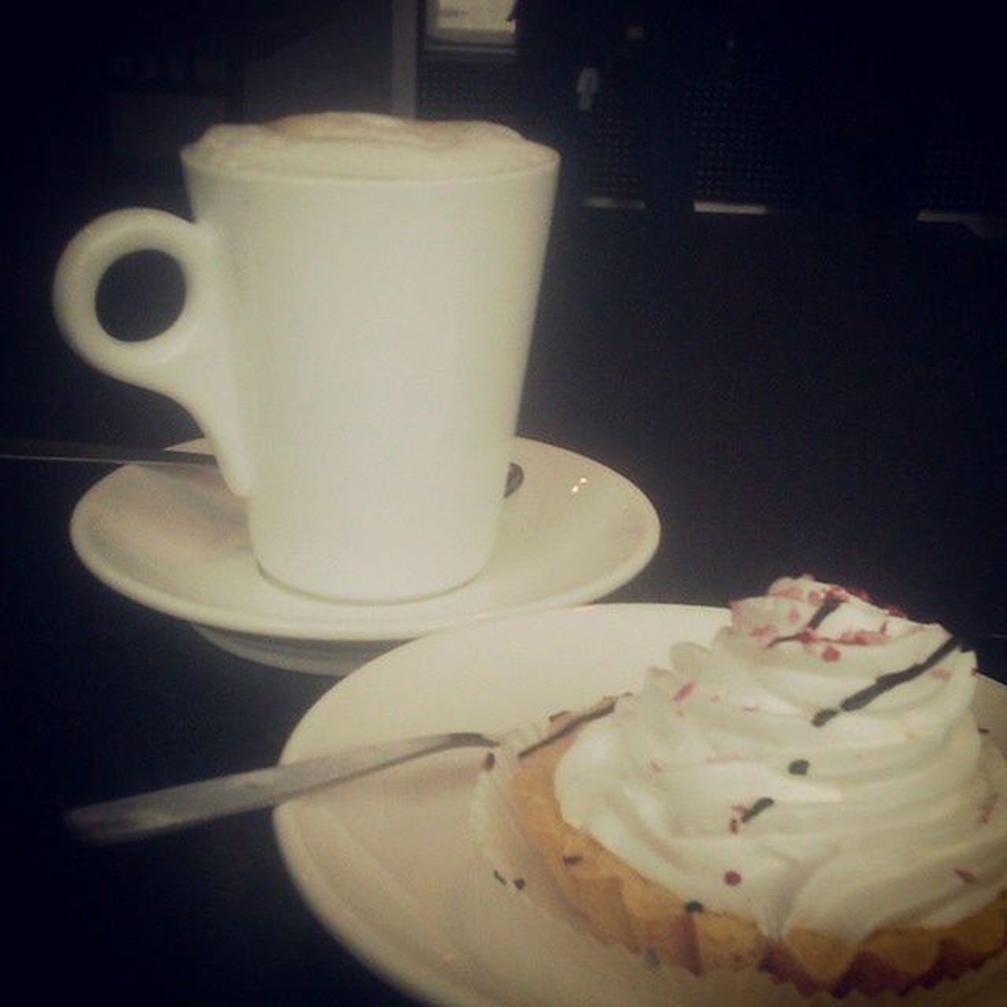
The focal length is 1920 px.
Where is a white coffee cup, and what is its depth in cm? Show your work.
Location: (342, 335)
Edge pixels: (299, 118), (398, 600)
Size in the image = sqrt((398 - 299)^2 + (600 - 118)^2) = 492 px
True size: about 11.2 cm
Depth = focal length * true size / size in the image = 1920 * 11.2 / 492 = 43.7 cm
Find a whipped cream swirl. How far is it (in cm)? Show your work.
Location: (804, 771)
Edge pixels: (565, 756), (1006, 787)
Size in the image = sqrt((1006 - 565)^2 + (787 - 756)^2) = 442 px
True size: about 8.7 cm
Depth = focal length * true size / size in the image = 1920 * 8.7 / 442 = 37.8 cm
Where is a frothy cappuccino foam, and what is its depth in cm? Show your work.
Location: (368, 147)
Edge pixels: (189, 147), (554, 153)
Size in the image = sqrt((554 - 189)^2 + (153 - 147)^2) = 365 px
True size: about 8.2 cm
Depth = focal length * true size / size in the image = 1920 * 8.2 / 365 = 43.1 cm
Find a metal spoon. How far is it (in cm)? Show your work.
Location: (250, 789)
Edge pixels: (71, 829), (499, 738)
Size in the image = sqrt((499 - 71)^2 + (829 - 738)^2) = 438 px
True size: about 7.9 cm
Depth = focal length * true size / size in the image = 1920 * 7.9 / 438 = 34.6 cm
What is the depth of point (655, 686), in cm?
39.7
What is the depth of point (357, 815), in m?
0.362
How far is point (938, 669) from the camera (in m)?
0.391
